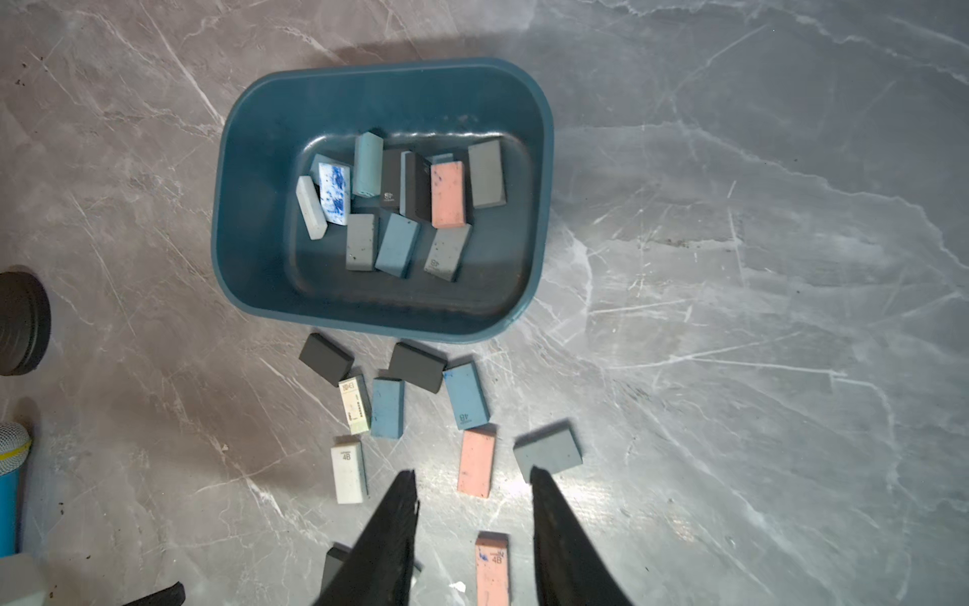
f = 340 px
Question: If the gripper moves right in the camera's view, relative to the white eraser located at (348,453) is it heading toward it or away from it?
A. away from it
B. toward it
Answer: A

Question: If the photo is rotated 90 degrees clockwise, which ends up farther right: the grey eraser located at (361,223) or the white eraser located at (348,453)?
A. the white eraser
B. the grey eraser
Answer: B

